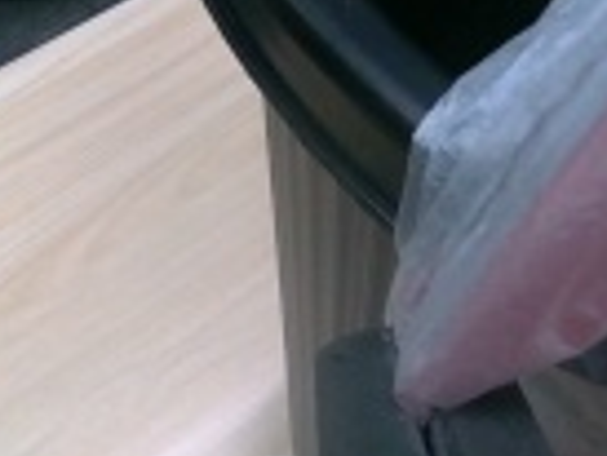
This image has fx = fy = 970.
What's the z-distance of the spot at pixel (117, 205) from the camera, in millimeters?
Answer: 423 millimeters
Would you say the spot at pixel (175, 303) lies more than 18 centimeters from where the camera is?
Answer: yes
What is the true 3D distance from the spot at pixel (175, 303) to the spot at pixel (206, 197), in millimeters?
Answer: 56 millimeters
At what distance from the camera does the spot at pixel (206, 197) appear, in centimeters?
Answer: 42.8 centimeters
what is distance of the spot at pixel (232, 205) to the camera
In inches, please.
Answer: 16.8 inches
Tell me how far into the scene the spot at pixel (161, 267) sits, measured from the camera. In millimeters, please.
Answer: 406 millimeters
